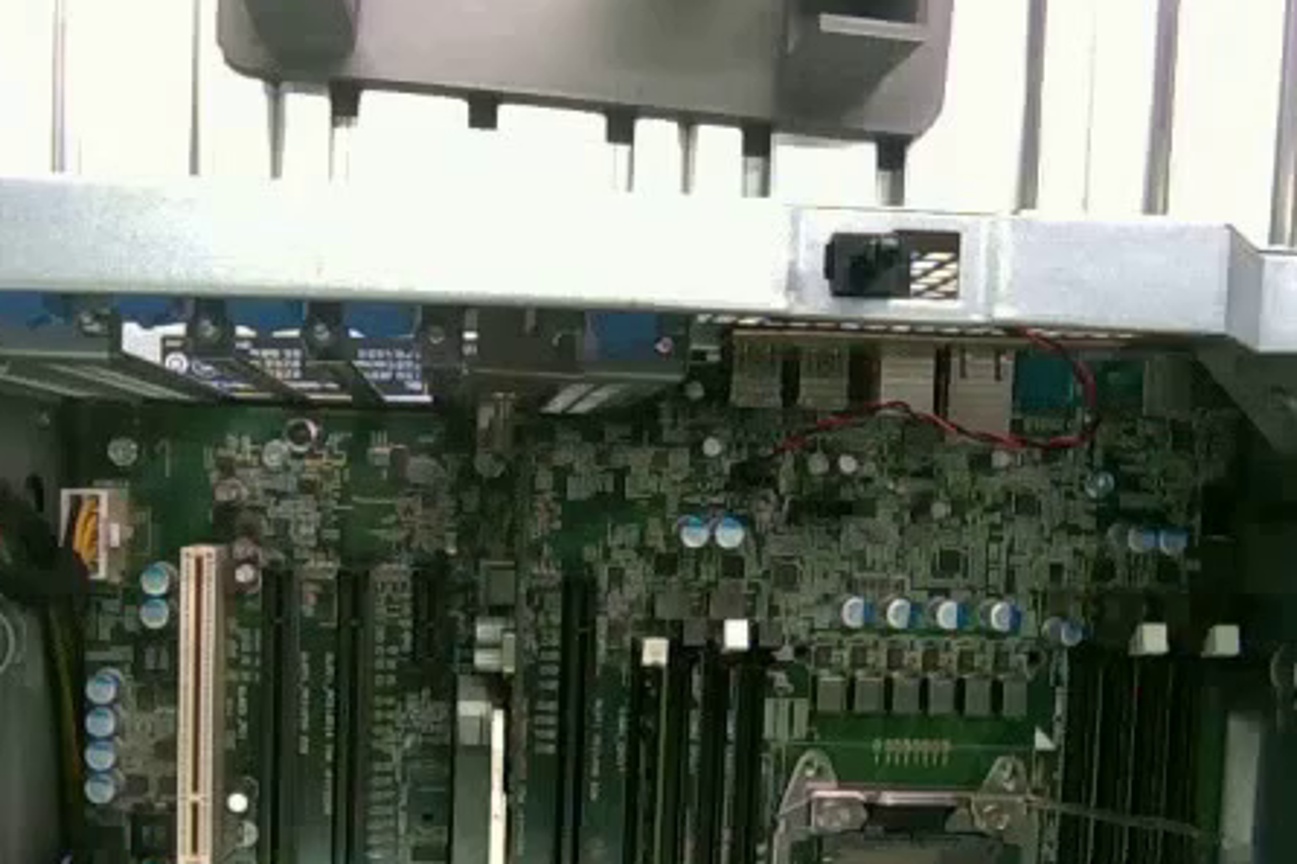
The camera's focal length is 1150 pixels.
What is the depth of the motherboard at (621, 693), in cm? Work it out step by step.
Real size ≈ 29.2 cm
Endpoints: (89, 679), (1153, 708)
Apparent size = √((1153 - 89)² + (708 - 679)²) = 1064 px
Distance from the camera = focal length × real size / apparent size = 1150 × 29.2 / 1064 = 31.6 cm
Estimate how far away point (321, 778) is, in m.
0.315
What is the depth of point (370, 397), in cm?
28.8
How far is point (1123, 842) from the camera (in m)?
0.320
